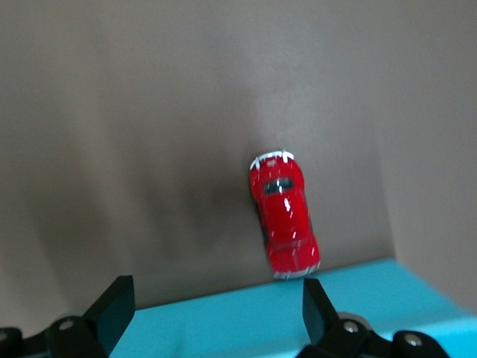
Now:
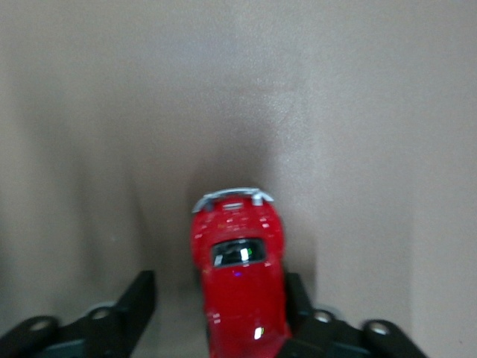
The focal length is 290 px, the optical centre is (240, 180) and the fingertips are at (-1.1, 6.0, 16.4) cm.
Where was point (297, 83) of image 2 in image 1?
[290, 85]
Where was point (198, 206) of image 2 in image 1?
[252, 165]
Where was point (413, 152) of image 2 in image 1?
[370, 114]
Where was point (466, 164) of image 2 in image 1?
[407, 114]
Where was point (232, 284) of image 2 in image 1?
[277, 204]
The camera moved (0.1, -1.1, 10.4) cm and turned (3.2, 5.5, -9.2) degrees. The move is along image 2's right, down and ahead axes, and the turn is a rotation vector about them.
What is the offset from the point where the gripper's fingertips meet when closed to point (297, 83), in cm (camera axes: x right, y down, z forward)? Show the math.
Same point in image 1: (290, 85)
Lens distortion: small
Without the rotation = (290, 85) rotated by (-3.2, -5.5, 9.2) degrees = (274, 110)
Disparity in y = 110 - 83 = 27 px
Pixels from centre = 110 - 180 = -70 px
Depth = (focal length * move down - pixels from centre * move ahead) / disparity = (290 * (-1.1) - (-70) * 10.4) / 27 = (-319 - (-728)) / 27 = 409 / 27 = 15.1 cm
Right of the camera = (x - centre x) * depth / focal length = (297 - 240) * 15.1 / 290 = 3.0 cm
Down from the camera = (y - centre y) * depth / focal length = (83 - 180) * 15.1 / 290 = -5.1 cm
Offset = (right, down, depth) - fingertips = (3.0, -5.1, 15.1) - (-1.1, 6.0, 16.4) = (4.1, -11.1, -1.3) cm
Would the fingertips close on that exact spot? no
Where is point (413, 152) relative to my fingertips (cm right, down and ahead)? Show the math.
Same point in image 1: (370, 114)
Lens distortion: small
Without the rotation = (370, 114) rotated by (-3.2, -5.5, 9.2) degrees = (344, 151)
Disparity in x = 344 - 413 = -69 px
Pixels from centre = 344 - 240 = 104 px
Depth = (focal length * move right - pixels from centre * move ahead) / disparity = (290 * 0.1 - 104 * 10.4) / (-69) = (29 - 1081.6) / (-69) = -1052.6 / (-69) = 15.3 cm
Right of the camera = (x - centre x) * depth / focal length = (413 - 240) * 15.3 / 290 = 9.1 cm
Down from the camera = (y - centre y) * depth / focal length = (152 - 180) * 15.3 / 290 = -1.5 cm
Offset = (right, down, depth) - fingertips = (9.1, -1.5, 15.3) - (-1.1, 6.0, 16.4) = (10.2, -7.5, -1.1) cm
Would the fingertips close on that exact spot? no
